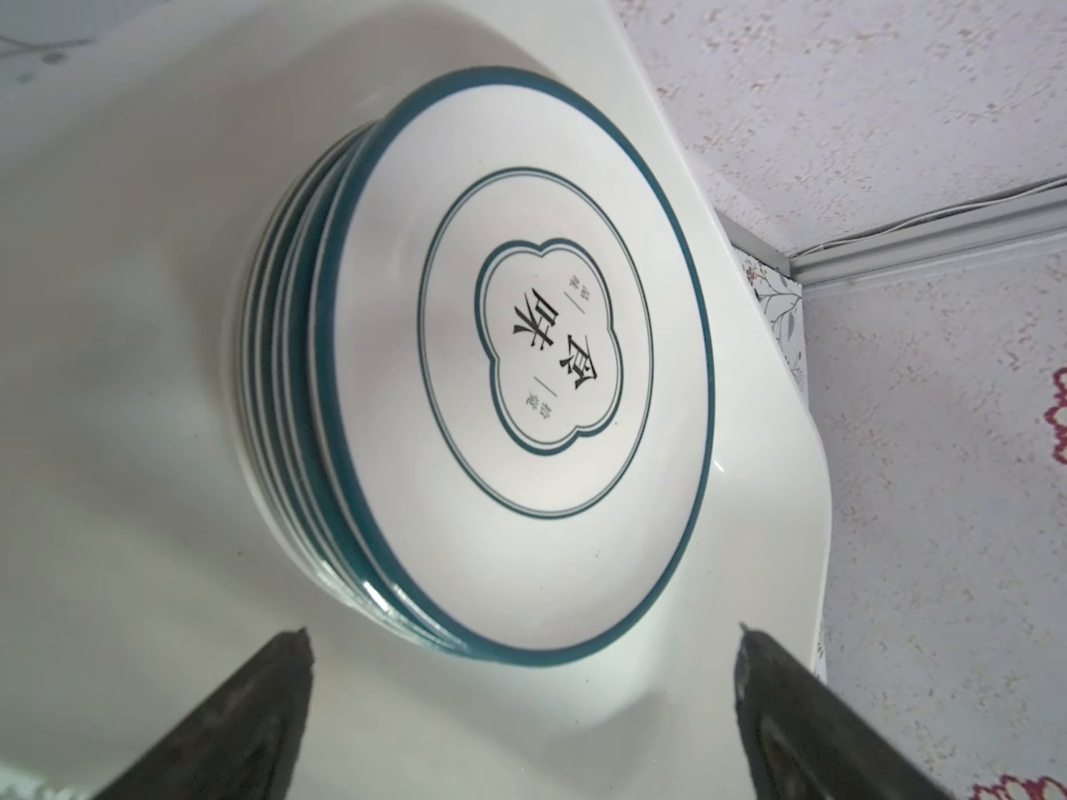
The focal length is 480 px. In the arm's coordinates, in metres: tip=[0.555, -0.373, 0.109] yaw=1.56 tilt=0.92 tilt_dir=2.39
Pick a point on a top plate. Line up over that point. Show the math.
Top plate: at (512, 342)
Where the gripper would land: (427, 610)
Gap right in the picture ≈ 0.031 m
Gap up in the picture ≈ 0.072 m
Picture right, in the arm's axes = (cos(yaw), sin(yaw)) = (cos(1.56), sin(1.56)) = (0.011, 1.000)
Picture up, in the arm's axes = (-sin(yaw), cos(yaw)) = (-1.000, 0.011)
Move = gap right × picture right + gap up × picture up = 0.031 × (0.011, 1.000) + 0.072 × (-1.000, 0.011) = (-0.072, 0.032) m
New position = tip + move = (0.555, -0.373) + (-0.072, 0.032) = (0.483, -0.341) m
Distance to move = √((-0.072)² + 0.032²) = 0.079 m
Lined up before the move (within 0.02 m)? 0.079 ≥ 0.02, so no
